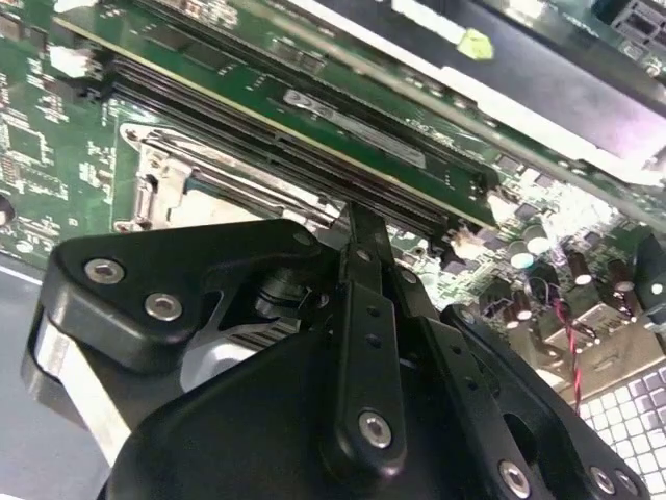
- How far off is point (497, 111) from whoever took this picture? No need to be exact.
- 6 cm.
- How far off is point (172, 285) from whoever took this picture? No need to be exact.
- 8 cm.
- How far off is point (191, 319) from whoever took this picture? No need to be exact.
- 7 cm.
